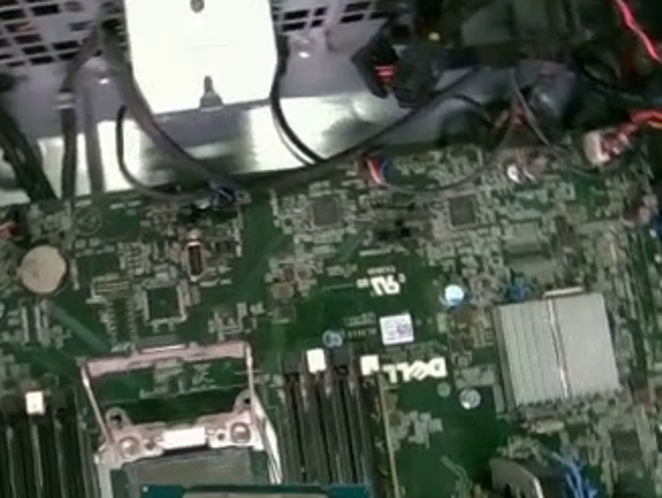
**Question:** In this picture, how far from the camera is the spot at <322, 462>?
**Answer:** Looks like 13.1 inches.

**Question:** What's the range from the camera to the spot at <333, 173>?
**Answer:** Roughly 13.8 inches.

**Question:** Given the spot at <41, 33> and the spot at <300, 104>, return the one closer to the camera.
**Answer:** the spot at <41, 33>

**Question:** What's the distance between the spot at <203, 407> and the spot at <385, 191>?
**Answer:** The distance is about 4.8 inches.

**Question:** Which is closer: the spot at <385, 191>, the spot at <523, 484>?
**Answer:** That's the spot at <523, 484>.

